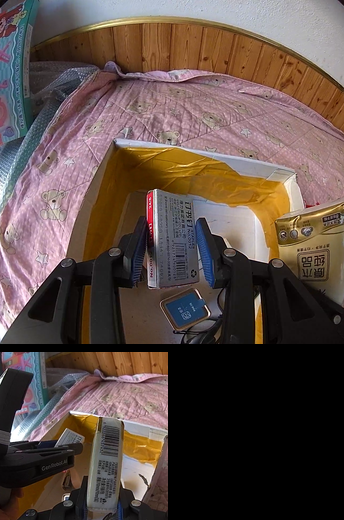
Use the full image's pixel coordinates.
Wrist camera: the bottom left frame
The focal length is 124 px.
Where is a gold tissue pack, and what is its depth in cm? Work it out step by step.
Position in the image: (107, 462)
Edges: (90, 463), (121, 466)
Apparent size = √((121 - 90)² + (466 - 463)²) = 31 px
Actual size ≈ 2.3 cm
Distance from the camera = focal length × actual size / apparent size = 124 × 2.3 / 31 = 9.2 cm
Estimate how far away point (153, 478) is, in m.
0.137
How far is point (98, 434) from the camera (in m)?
0.092
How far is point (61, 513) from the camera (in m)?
0.064
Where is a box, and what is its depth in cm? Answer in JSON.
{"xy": [160, 459], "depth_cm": 14.7}
